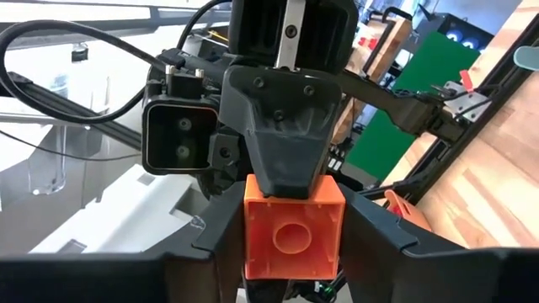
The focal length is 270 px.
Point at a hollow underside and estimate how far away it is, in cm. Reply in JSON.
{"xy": [294, 240], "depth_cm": 8.9}
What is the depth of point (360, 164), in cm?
173.0
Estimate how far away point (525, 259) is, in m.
0.036
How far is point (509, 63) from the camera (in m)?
0.520
